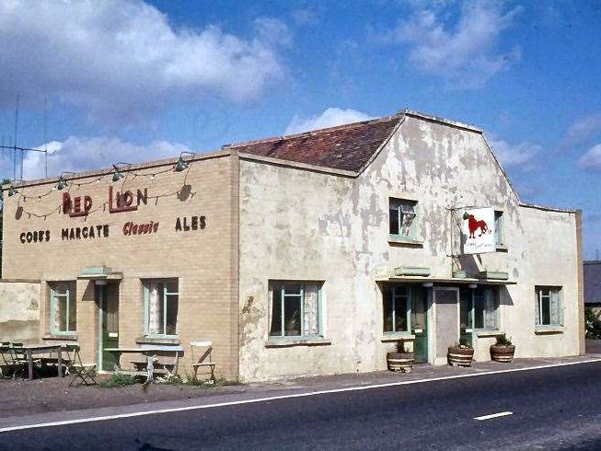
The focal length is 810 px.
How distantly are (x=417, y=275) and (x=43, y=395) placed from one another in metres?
10.6

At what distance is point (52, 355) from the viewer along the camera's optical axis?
2100 centimetres

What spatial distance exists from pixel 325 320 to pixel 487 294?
8.17m

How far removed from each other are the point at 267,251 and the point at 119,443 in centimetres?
925

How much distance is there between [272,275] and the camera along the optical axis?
1939 cm

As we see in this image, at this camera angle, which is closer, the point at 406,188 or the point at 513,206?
the point at 406,188

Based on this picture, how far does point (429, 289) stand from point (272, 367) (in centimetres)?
663

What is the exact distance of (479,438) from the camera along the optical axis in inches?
435

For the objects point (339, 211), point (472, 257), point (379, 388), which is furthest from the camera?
point (472, 257)

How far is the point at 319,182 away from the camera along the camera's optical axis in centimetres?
2069

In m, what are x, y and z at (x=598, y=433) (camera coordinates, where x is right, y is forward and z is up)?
(4.23, 11.55, -2.95)

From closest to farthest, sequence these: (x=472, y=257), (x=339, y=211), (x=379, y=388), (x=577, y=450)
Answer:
(x=577, y=450)
(x=379, y=388)
(x=339, y=211)
(x=472, y=257)

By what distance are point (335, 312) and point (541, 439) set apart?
10047mm

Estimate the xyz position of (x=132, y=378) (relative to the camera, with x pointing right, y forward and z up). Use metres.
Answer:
(-3.79, 18.45, -3.47)

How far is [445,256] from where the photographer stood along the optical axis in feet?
80.4

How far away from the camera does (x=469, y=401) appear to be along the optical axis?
1490 centimetres

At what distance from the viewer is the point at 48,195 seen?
2285 centimetres

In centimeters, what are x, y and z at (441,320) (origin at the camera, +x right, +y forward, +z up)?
(417, 2415, -282)

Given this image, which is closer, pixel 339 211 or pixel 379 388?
pixel 379 388

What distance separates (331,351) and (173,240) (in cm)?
484

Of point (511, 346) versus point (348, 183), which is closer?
point (348, 183)

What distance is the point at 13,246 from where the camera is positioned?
23674mm

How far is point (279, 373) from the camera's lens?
19234 mm
